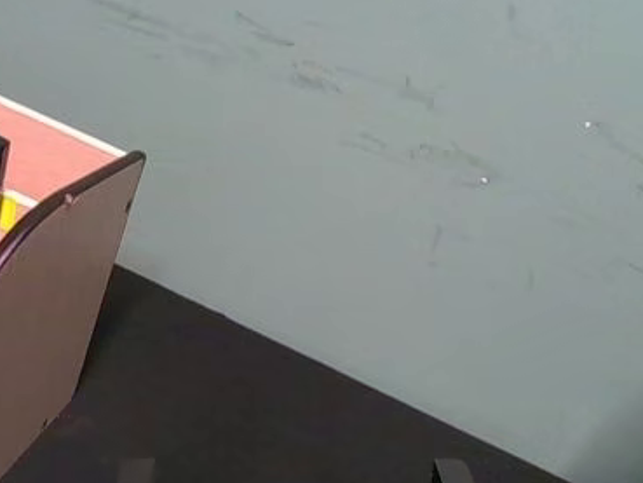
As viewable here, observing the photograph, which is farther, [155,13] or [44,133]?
[155,13]

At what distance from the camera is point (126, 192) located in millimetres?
278

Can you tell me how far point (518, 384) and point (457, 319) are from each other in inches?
2.34

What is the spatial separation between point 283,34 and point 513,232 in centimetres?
18.3

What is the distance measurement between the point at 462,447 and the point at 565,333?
96 millimetres

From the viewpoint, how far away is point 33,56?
17.61 inches

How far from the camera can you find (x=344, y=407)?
423mm

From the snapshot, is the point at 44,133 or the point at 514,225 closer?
the point at 44,133

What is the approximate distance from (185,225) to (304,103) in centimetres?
11.8

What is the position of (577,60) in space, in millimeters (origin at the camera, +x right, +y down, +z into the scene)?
(138, -98, 388)

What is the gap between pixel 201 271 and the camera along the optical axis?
1.556 feet

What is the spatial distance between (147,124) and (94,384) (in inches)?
7.10

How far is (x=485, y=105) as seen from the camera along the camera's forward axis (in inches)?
15.92

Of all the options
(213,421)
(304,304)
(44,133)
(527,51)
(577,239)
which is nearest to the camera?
(44,133)

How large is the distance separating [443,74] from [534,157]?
71 mm

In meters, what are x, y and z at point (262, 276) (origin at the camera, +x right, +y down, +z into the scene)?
(-0.041, 0.024, 0.467)

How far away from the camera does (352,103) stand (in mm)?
418

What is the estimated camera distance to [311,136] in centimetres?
43.0

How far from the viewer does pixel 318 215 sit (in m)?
0.45

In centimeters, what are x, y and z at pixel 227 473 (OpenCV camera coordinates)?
(-4.7, 11.5, 33.3)

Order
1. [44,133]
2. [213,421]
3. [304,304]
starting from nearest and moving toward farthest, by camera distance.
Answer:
[44,133] < [213,421] < [304,304]

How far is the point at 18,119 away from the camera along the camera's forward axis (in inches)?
11.12

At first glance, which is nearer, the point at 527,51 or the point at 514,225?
the point at 527,51
